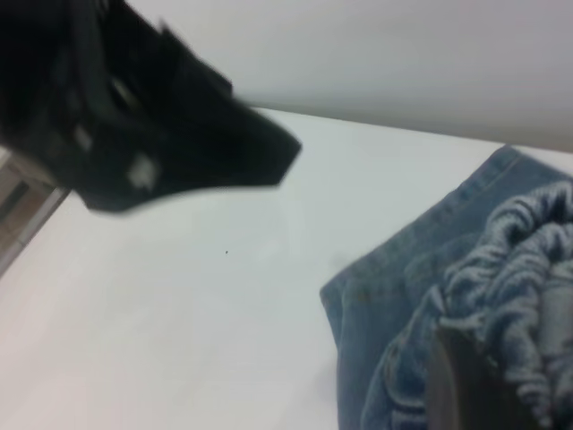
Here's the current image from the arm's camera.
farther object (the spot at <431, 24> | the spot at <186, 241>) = The spot at <186, 241>.
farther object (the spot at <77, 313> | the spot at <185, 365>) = The spot at <77, 313>.
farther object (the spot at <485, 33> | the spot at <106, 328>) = The spot at <106, 328>.
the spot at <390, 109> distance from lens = 53.3 centimetres.
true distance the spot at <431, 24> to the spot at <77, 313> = 47.6 centimetres.
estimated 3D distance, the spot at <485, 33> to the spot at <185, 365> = 35.5 centimetres.
